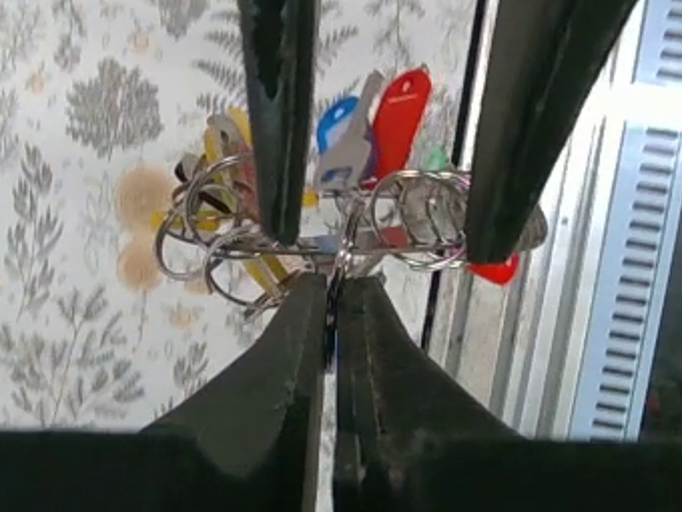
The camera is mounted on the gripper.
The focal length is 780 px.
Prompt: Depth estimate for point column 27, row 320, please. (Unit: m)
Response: About 0.501m.

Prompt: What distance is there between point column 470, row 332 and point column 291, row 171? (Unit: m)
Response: About 0.384m.

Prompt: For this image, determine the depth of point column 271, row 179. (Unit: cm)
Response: About 10.1cm.

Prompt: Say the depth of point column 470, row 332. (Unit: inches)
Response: About 18.5in.

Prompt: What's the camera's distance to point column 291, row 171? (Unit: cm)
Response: About 10.1cm.

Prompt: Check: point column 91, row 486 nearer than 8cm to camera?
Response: Yes.

